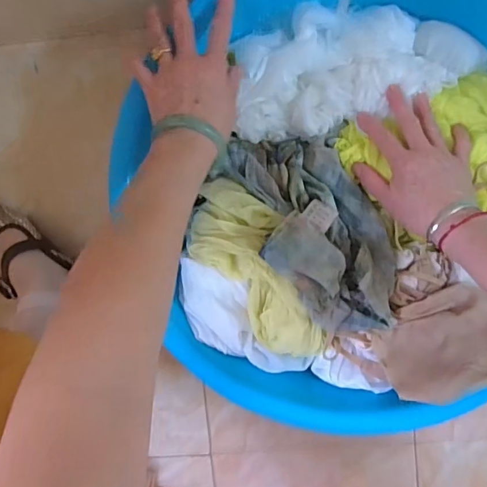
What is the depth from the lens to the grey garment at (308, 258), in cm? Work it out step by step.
Edges: (261, 141), (379, 328)
True size parallel to the image plane ≈ 23.4 cm
Apparent size = √((379 − 261)² + (328 − 141)²) = 221 px
Focal length ≈ 450 px
Depth = focal length × true size ÷ apparent size = 450 × 23.4 ÷ 221 = 47.6 cm
